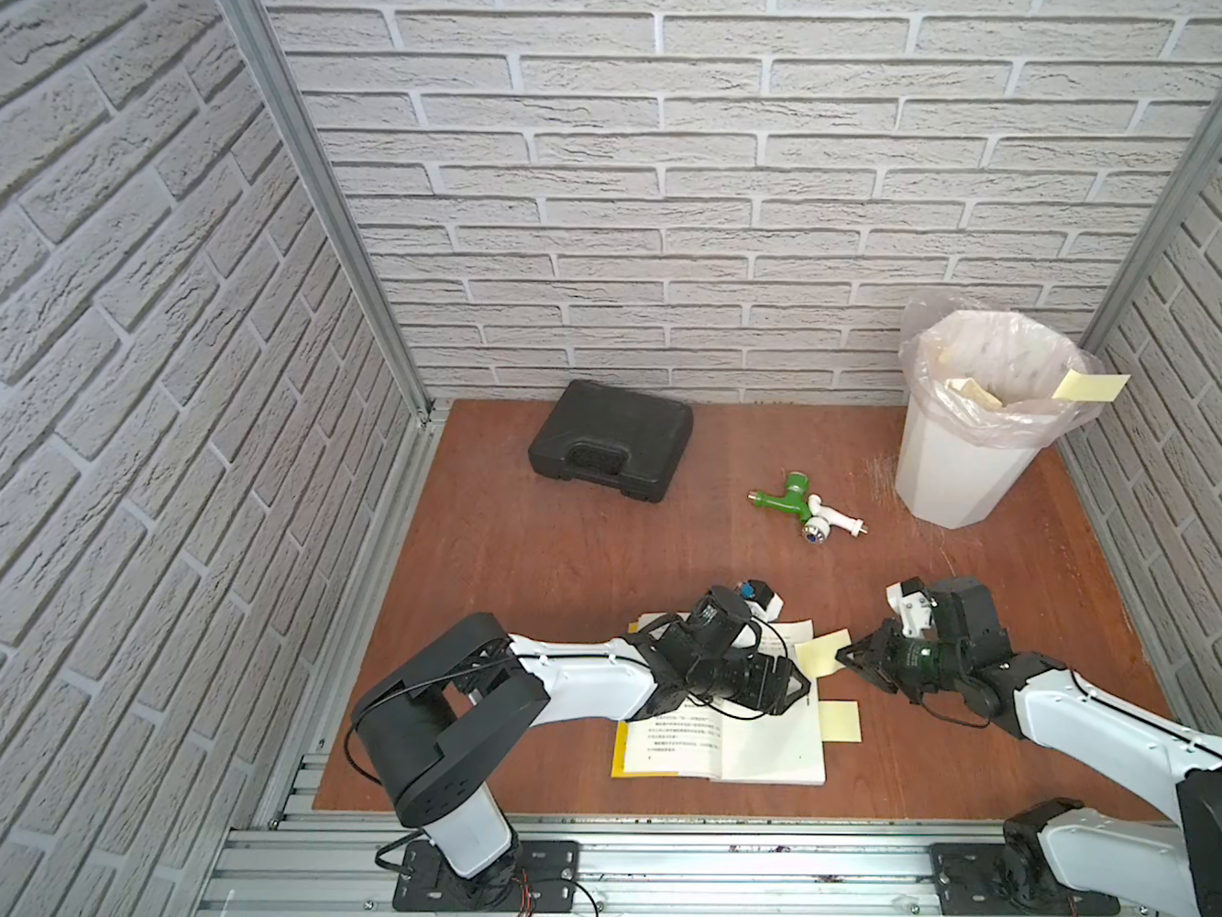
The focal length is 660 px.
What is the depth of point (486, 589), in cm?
99.3
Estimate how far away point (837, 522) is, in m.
1.05
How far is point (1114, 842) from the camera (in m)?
0.57
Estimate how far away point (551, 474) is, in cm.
110.7
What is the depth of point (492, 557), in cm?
103.1
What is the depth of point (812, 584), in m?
1.00
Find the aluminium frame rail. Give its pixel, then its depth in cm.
(639, 875), 76.8 cm
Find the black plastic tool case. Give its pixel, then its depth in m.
(633, 442), 1.089 m
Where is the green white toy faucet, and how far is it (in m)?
(819, 518), 1.044 m
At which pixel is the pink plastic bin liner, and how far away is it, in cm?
(972, 389), 84.3 cm
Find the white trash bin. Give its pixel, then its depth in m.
(956, 481), 0.955 m
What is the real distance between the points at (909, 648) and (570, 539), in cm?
53.8
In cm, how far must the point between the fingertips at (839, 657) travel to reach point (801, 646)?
5.4
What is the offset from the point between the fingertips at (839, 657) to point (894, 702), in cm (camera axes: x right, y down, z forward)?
7.7, 6.6, 1.6
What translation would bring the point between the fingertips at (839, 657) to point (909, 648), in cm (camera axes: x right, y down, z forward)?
6.3, -3.6, -9.5
